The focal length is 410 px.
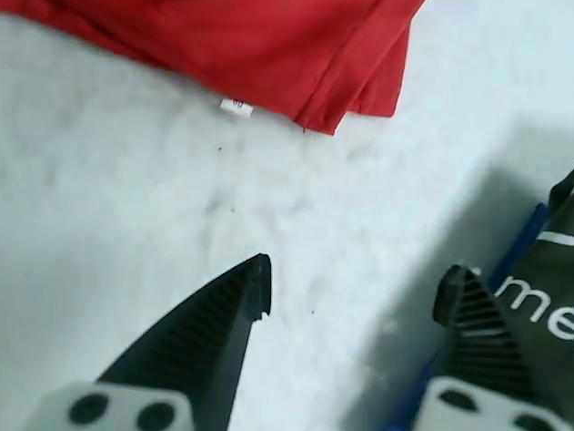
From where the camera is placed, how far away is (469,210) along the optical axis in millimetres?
212

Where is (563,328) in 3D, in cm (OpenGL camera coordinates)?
(11.1, -4.5, -16.2)

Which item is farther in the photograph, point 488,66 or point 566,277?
point 488,66

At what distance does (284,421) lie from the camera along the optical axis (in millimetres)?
213

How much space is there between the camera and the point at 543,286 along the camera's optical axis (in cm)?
16.9

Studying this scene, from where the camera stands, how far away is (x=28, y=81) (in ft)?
0.61

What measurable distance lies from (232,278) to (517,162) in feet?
0.56

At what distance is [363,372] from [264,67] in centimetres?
16.1

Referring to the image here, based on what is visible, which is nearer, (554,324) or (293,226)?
(554,324)

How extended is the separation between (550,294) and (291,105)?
13.9cm

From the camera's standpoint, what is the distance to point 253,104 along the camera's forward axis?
0.638ft

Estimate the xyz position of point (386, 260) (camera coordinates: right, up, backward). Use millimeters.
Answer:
(51, -23, -210)

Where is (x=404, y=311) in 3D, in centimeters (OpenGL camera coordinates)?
(6.1, -5.0, -21.3)

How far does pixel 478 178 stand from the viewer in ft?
0.69

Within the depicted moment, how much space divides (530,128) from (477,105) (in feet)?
0.11

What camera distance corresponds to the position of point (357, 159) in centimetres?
20.4

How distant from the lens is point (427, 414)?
6.9 centimetres

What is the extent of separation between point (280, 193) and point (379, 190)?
1.98 inches

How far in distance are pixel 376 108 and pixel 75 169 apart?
0.14 meters

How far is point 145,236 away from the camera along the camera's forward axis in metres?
0.20
